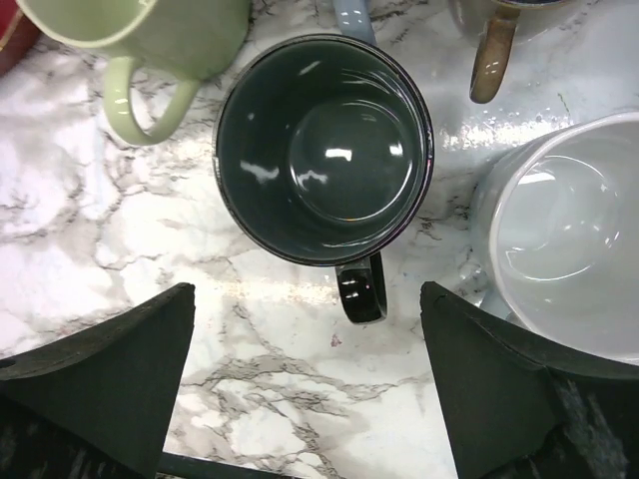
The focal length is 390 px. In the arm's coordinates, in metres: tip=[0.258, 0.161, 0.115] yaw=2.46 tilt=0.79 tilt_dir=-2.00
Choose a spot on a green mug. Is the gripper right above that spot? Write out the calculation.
Green mug: at (192, 39)
Going straight down, the gripper lands at: (353, 254)
Error right in the image ≈ -0.070 m
Error up in the image ≈ 0.115 m
Image right, in the arm's axes = (cos(yaw), sin(yaw)) = (cos(2.46), sin(2.46)) = (-0.777, 0.630)
Image up, in the arm's axes = (-sin(yaw), cos(yaw)) = (-0.630, -0.777)
Move = error right × image right + error up × image up = -0.070 × (-0.777, 0.630) + 0.115 × (-0.630, -0.777) = (-0.018, -0.133) m
Target = tip + move = (0.258, 0.161) + (-0.018, -0.133) = (0.240, 0.028) m
Length of the move = √((-0.018)² + (-0.133)²) = 0.134 m
Lined up (within 0.02 m)? 0.134 ≥ 0.02, so no
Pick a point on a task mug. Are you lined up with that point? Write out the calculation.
Task mug: at (324, 149)
Going straight down, the gripper lands at: (353, 254)
Error right in the image ≈ -0.015 m
Error up in the image ≈ 0.065 m
Image right, in the arm's axes = (cos(yaw), sin(yaw)) = (cos(2.46), sin(2.46)) = (-0.777, 0.630)
Image up, in the arm's axes = (-sin(yaw), cos(yaw)) = (-0.630, -0.777)
Move = error right × image right + error up × image up = -0.015 × (-0.777, 0.630) + 0.065 × (-0.630, -0.777) = (-0.029, -0.060) m
Target = tip + move = (0.258, 0.161) + (-0.029, -0.060) = (0.229, 0.101) m
Length of the move = √((-0.029)² + (-0.060)²) = 0.067 m
Lined up (within 0.02 m)? 0.067 ≥ 0.02, so no
